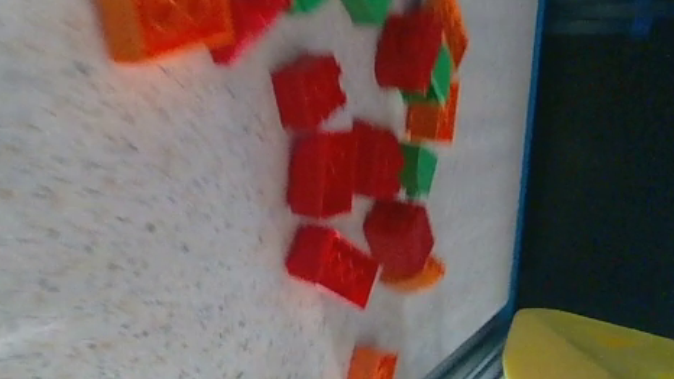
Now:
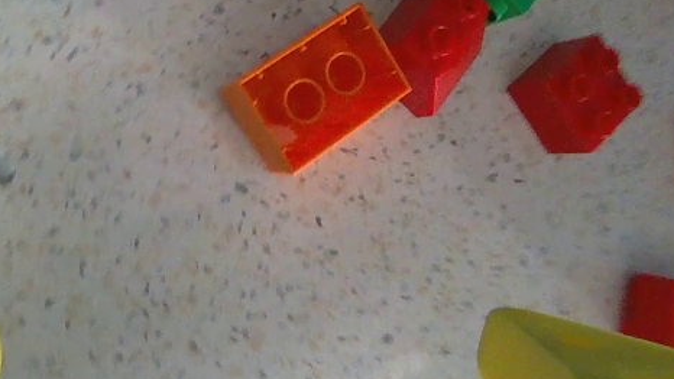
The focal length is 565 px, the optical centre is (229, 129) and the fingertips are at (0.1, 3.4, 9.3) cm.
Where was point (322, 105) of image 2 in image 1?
[172, 20]
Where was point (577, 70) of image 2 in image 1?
[319, 70]
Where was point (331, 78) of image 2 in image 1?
[184, 3]
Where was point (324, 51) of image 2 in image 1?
out of view
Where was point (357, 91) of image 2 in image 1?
[198, 21]
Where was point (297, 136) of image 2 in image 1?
[146, 36]
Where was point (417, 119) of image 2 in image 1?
[215, 66]
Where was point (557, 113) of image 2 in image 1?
[299, 95]
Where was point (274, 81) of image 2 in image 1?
out of view
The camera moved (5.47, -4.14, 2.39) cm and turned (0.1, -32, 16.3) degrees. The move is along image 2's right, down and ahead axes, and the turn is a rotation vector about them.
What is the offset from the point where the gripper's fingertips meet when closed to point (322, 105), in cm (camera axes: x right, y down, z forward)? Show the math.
Same point in image 1: (172, 20)
Lens distortion: small
Corrected for the turn = (172, 20) rotated by (-0.1, 32, -16.3) degrees = (469, -15)
Parallax in x = 469 − 322 = 147 px
Pixels from centre = 469 − 229 = 240 px
Depth = (focal length × move right − pixels from centre × move ahead) ÷ parallax = (565 × 5.47 − 240 × 2.39) ÷ 147 = (3090.55 − 573.6) ÷ 147 = 2516.95 ÷ 147 = 17.1 cm
Right of the camera = (x − centre x) × depth ÷ focal length = (322 − 229) × 17.1 ÷ 565 = 2.8 cm
Down from the camera = (y − centre y) × depth ÷ focal length = (105 − 129) × 17.1 ÷ 565 = -0.7 cm
From the fingertips = (right, down, depth) − fingertips = (2.8, -0.7, 17.1) − (0.1, 3.4, 9.3) = (2.7, -4.1, 7.8) cm
Between the fingers? no
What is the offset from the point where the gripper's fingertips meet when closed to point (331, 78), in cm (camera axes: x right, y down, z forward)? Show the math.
Same point in image 1: (184, 3)
Lens distortion: small
Corrected for the turn = (184, 3) rotated by (-0.1, 32, -16.3) degrees = (477, -38)
Parallax in x = 477 − 331 = 146 px
Pixels from centre = 477 − 229 = 248 px
Depth = (focal length × move right − pixels from centre × move ahead) ÷ parallax = (565 × 5.47 − 248 × 2.39) ÷ 146 = (3090.55 − 592.72) ÷ 146 = 2497.83 ÷ 146 = 17.1 cm
Right of the camera = (x − centre x) × depth ÷ focal length = (331 − 229) × 17.1 ÷ 565 = 3.1 cm
Down from the camera = (y − centre y) × depth ÷ focal length = (78 − 129) × 17.1 ÷ 565 = -1.5 cm
From the fingertips = (right, down, depth) − fingertips = (3.1, -1.5, 17.1) − (0.1, 3.4, 9.3) = (3.0, -4.9, 7.8) cm
Between the fingers? no
